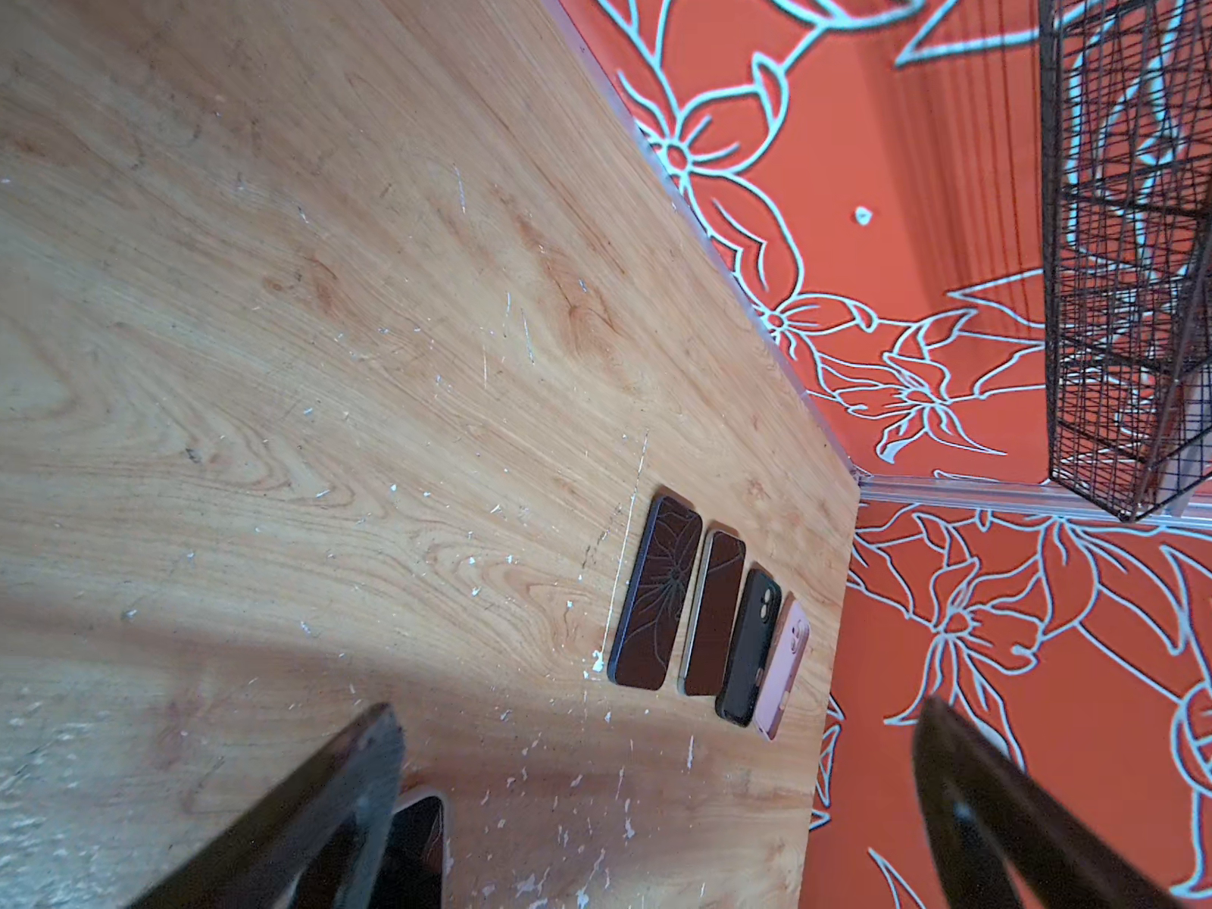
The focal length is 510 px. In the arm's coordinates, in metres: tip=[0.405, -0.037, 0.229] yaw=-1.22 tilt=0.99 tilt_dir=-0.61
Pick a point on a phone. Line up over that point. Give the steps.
Phone: pixel (645, 635)
Where the gripper would land: (267, 572)
Gap right in the picture ≈ 0.259 m
Gap up in the picture ≈ -0.092 m
Picture right, in the arm's axes = (cos(yaw), sin(yaw)) = (cos(-1.22), sin(-1.22)) = (0.344, -0.939)
Picture up, in the arm's axes = (-sin(yaw), cos(yaw)) = (0.939, 0.344)
Move = gap right * picture right + gap up * picture up = 0.259 * (0.344, -0.939) + (-0.092) * (0.939, 0.344) = (0.003, -0.275) m
Target = tip + move = (0.405, -0.037) + (0.003, -0.275) = (0.408, -0.312) m
Distance to move = sqrt(0.003^2 + (-0.275)^2) = 0.275 m
Lined up before moving (within 0.02 m)? 0.275 >= 0.02, so no
